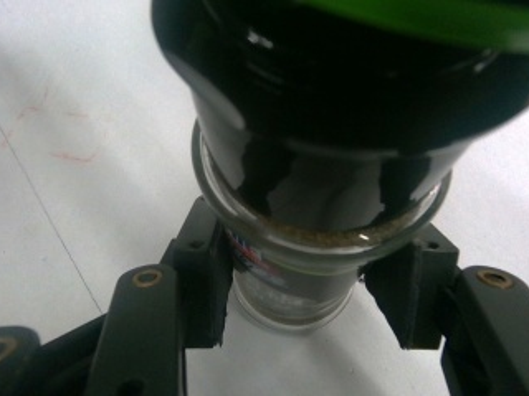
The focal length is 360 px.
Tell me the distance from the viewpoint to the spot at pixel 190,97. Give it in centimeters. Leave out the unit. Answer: 16.7
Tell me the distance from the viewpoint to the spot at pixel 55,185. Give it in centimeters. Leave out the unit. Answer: 14.4
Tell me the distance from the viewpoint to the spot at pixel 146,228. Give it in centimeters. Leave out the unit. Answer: 13.5
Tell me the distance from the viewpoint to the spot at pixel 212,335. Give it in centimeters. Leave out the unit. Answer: 7.3
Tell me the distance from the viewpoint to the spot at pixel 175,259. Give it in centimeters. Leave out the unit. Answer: 7.1
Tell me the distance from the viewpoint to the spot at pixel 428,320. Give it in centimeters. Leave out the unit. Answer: 7.2
